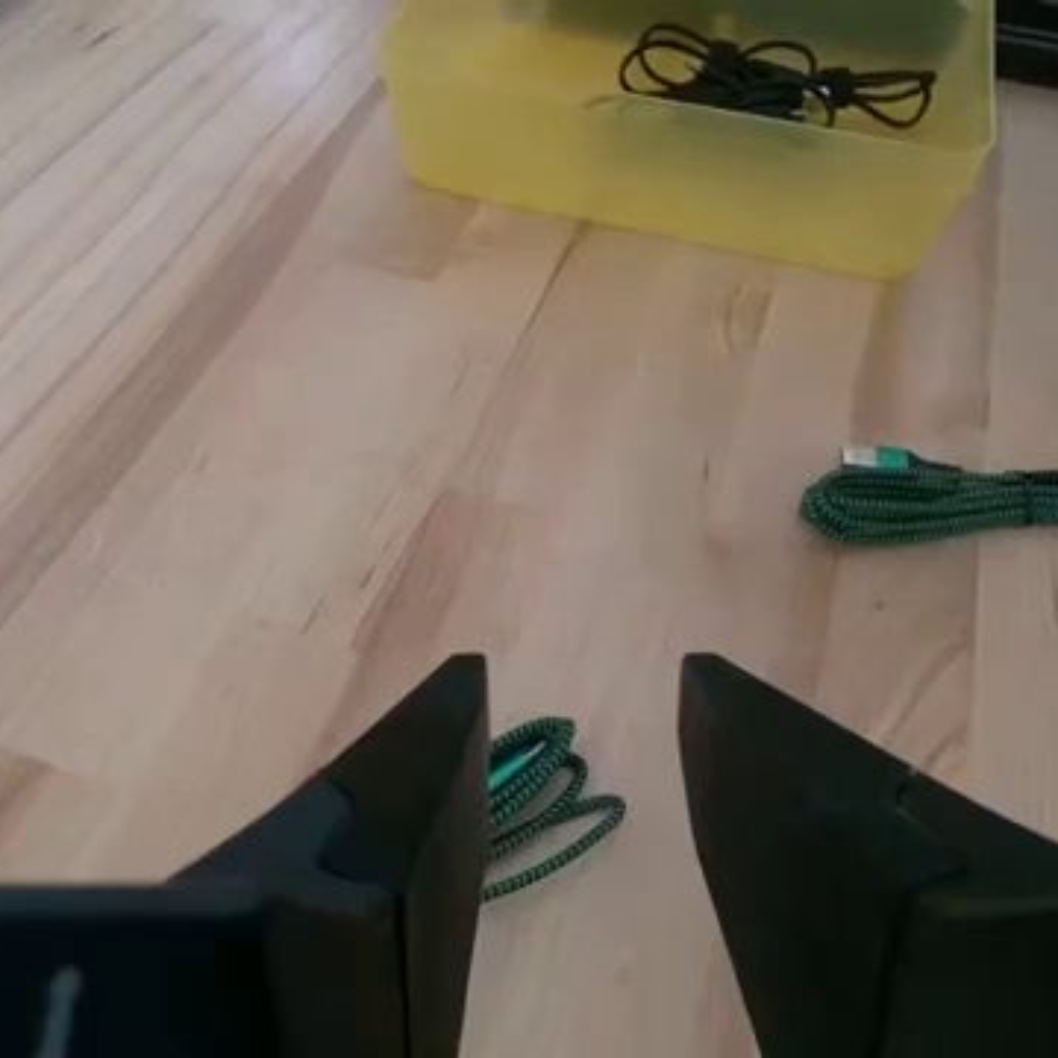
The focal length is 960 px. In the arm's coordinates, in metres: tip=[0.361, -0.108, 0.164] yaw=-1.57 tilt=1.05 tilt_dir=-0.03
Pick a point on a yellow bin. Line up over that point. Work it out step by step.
Yellow bin: pixel (527, 133)
Where the gripper would land: (505, 1047)
Error right in the picture ≈ 0.005 m
Error up in the picture ≈ 0.347 m
Picture right, in the arm's axes = (cos(yaw), sin(yaw)) = (cos(-1.57), sin(-1.57)) = (0.001, -1.000)
Picture up, in the arm's axes = (-sin(yaw), cos(yaw)) = (1.000, 0.001)
Move = error right × picture right + error up × picture up = 0.005 × (0.001, -1.000) + 0.347 × (1.000, 0.001) = (0.347, -0.005) m
Goal = tip + move = (0.361, -0.108) + (0.347, -0.005) = (0.708, -0.113) m
Distance to move = √(0.347² + (-0.005)²) = 0.347 m
Already lined up (within 0.02 m)? 0.347 ≥ 0.02, so no
